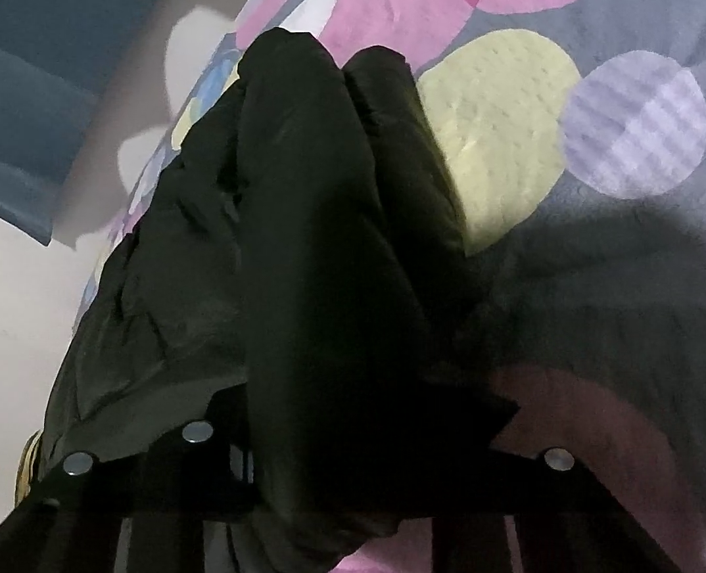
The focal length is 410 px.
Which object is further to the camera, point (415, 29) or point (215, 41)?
point (215, 41)

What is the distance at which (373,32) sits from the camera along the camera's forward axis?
0.713 ft

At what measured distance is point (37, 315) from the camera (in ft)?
3.217

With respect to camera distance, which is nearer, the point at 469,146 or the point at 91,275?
the point at 469,146

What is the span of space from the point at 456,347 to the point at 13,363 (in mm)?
1499

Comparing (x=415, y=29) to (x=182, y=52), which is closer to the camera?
(x=415, y=29)

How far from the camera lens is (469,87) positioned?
14.5 centimetres

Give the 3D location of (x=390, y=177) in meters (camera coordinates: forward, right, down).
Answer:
(0.130, 0.013, -0.036)

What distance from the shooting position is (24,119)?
52.0 centimetres

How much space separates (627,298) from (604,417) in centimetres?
2.9

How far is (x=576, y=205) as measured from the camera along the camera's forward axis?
0.101 meters

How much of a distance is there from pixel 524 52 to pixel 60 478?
189 millimetres

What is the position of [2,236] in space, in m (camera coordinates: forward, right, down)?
(0.767, -0.906, -0.117)

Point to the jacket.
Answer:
(313, 241)

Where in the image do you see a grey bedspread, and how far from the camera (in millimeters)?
[641, 273], 83 millimeters

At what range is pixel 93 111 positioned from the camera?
564 millimetres

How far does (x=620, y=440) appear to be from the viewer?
0.249ft

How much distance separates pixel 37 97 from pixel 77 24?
0.154m

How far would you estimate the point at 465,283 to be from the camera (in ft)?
0.389
